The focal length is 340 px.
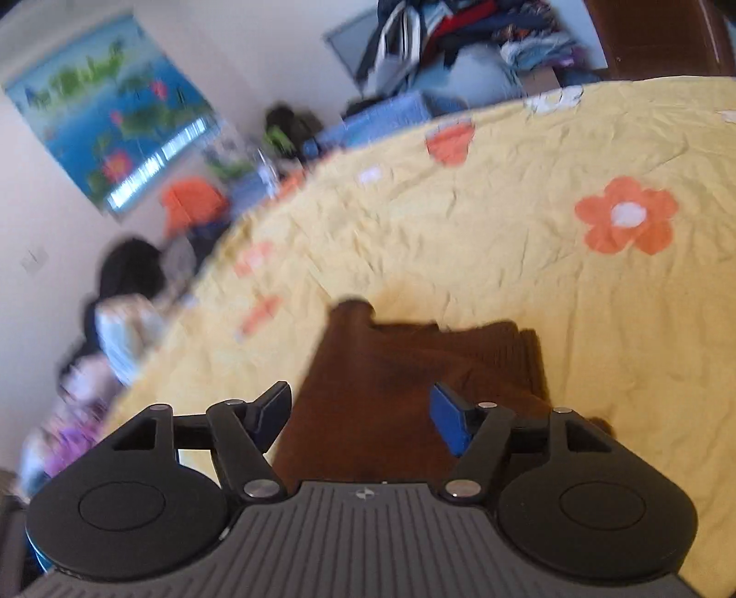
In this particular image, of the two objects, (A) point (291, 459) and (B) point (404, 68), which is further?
(B) point (404, 68)

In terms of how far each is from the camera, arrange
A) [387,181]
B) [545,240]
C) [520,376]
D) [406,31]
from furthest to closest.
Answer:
1. [406,31]
2. [387,181]
3. [545,240]
4. [520,376]

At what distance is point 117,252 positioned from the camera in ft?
2.827

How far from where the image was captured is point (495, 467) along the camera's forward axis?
6.3 centimetres

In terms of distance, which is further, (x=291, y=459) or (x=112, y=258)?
(x=112, y=258)

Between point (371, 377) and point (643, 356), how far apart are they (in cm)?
18.6

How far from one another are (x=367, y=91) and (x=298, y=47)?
0.794 meters

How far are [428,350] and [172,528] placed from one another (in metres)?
0.213

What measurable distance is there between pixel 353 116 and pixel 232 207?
908mm

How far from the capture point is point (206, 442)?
8.1cm

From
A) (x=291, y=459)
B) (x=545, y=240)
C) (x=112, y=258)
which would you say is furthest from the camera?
(x=112, y=258)

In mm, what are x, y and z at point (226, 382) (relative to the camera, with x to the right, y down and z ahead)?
(-174, 94, 401)

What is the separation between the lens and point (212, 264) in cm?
68.8

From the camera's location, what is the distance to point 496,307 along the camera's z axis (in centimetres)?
25.0

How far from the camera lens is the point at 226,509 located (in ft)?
0.165

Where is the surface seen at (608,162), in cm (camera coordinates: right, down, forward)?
(25.0, -15.0, 26.1)

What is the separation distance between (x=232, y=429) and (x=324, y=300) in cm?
31.7

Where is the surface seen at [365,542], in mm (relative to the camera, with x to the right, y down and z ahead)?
(0, 36, 44)

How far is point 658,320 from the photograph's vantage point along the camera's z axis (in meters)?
0.159

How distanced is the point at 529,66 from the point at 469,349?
186.4 cm

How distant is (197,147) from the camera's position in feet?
7.035

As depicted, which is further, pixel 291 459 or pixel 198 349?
pixel 198 349

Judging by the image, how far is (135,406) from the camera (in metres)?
0.529
